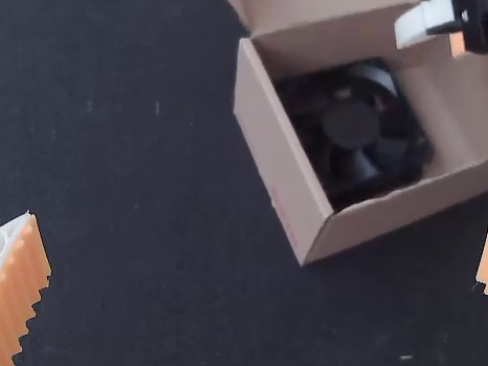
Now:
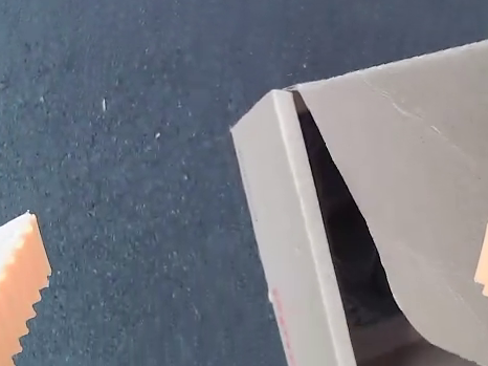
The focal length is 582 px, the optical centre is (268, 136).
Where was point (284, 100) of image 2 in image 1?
[249, 47]
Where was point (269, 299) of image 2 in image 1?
[272, 204]
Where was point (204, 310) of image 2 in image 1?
[232, 215]
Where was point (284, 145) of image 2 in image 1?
[250, 63]
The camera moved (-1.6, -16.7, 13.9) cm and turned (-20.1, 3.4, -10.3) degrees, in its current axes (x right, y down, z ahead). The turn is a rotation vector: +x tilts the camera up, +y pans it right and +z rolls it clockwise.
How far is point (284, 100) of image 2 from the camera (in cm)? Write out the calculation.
In image 1: (249, 47)
Lens distortion: small
Corrected for the turn = (249, 47) rotated by (20.1, -3.4, 10.3) degrees = (248, -189)
Parallax in y = -189 - 100 = -289 px
Pixels from centre = -189 - 136 = -325 px
Depth = (focal length * move down - pixels from centre * move ahead) / parallax = (582 * (-16.7) - (-325) * 13.9) / (-289) = (-9719.4 - (-4517.5)) / (-289) = -5201.9 / (-289) = 18.0 cm
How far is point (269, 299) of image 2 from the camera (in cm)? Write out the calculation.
In image 1: (272, 204)
Lens distortion: too large to triangulate
Depth by eye ≈ 24.8 cm
